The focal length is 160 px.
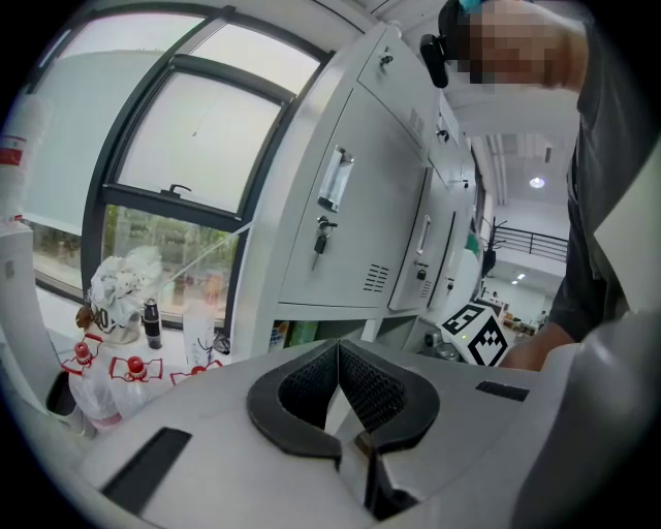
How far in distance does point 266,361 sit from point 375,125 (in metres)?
0.398

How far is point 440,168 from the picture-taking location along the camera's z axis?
1.381 ft

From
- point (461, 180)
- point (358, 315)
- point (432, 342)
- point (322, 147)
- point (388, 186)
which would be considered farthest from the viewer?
point (461, 180)

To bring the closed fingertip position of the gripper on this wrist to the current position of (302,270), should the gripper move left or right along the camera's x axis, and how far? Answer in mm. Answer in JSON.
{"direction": "left", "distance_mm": 60}

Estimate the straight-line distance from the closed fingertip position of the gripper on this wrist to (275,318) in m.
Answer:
0.169

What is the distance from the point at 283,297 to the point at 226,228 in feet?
2.437

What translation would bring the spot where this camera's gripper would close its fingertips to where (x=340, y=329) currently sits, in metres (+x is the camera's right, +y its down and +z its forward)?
(0.009, 0.156, 0.380)

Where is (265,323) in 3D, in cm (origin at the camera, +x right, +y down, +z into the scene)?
(-11.1, 9.5, 23.0)

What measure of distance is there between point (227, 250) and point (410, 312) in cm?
96.2

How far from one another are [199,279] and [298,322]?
0.774 meters

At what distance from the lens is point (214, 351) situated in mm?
657

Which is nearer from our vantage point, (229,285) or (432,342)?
(432,342)

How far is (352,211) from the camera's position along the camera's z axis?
27.2 cm

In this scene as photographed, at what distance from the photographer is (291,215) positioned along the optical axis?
0.708ft

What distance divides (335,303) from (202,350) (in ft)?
2.377

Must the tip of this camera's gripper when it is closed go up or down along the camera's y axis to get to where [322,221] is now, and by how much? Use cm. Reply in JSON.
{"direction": "up", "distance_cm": 11.8}

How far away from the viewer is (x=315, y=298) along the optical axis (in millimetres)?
272

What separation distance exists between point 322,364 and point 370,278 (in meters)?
0.270

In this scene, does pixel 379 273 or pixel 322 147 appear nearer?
pixel 322 147

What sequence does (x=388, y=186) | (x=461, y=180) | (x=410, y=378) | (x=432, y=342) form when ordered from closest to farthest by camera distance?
(x=410, y=378) → (x=432, y=342) → (x=388, y=186) → (x=461, y=180)

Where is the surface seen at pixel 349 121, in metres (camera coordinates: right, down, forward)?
(0.026, -0.257, 0.221)

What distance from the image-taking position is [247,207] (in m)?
0.758

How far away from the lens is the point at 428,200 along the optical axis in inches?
15.05

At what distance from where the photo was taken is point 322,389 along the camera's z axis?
81 millimetres

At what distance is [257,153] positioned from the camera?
71.8 cm

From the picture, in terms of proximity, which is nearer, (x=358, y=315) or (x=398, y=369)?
(x=398, y=369)

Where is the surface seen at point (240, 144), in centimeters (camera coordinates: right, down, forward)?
(-52.0, -66.4, 65.3)
